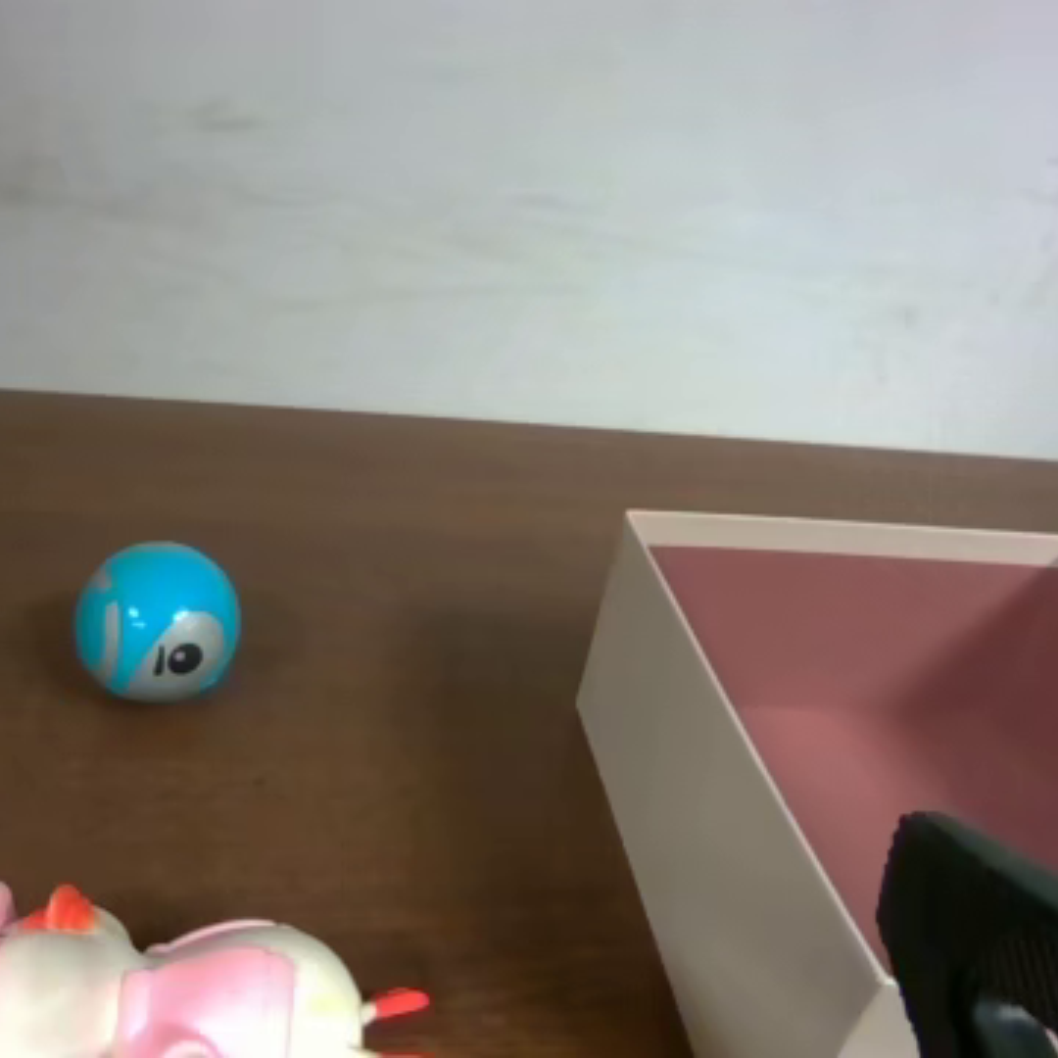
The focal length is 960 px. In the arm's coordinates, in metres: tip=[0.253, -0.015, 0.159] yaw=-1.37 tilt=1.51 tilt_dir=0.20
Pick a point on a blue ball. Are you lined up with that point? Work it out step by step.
Blue ball: pixel (157, 624)
Going straight down, the gripper lands: below the image
Offset right in the image ~ -0.083 m
Offset up in the image ~ 0.206 m
Image right, in the arm's axes = (cos(yaw), sin(yaw)) = (cos(-1.37), sin(-1.37)) = (0.199, -0.980)
Image up, in the arm's axes = (-sin(yaw), cos(yaw)) = (0.980, 0.199)
Move = offset right * image right + offset up * image up = -0.083 * (0.199, -0.980) + 0.206 * (0.980, 0.199) = (0.185, 0.122) m
Goal = tip + move = (0.253, -0.015) + (0.185, 0.122) = (0.438, 0.107) m
Length of the move = sqrt(0.185**2 + 0.122**2) = 0.222 m
Lined up (within 0.02 m)? 0.222 >= 0.02, so no
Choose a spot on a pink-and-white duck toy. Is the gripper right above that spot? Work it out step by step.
Pink-and-white duck toy: pixel (186, 985)
Going straight down, the gripper lands: below the image
Offset right in the image ~ -0.040 m
Offset up in the image ~ 0.067 m
Image right, in the arm's axes = (cos(yaw), sin(yaw)) = (cos(-1.37), sin(-1.37)) = (0.199, -0.980)
Image up, in the arm's axes = (-sin(yaw), cos(yaw)) = (0.980, 0.199)
Move = offset right * image right + offset up * image up = -0.040 * (0.199, -0.980) + 0.067 * (0.980, 0.199) = (0.058, 0.053) m
Goal = tip + move = (0.253, -0.015) + (0.058, 0.053) = (0.311, 0.038) m
Length of the move = sqrt(0.058**2 + 0.053**2) = 0.079 m
Lined up (within 0.02 m)? 0.079 >= 0.02, so no
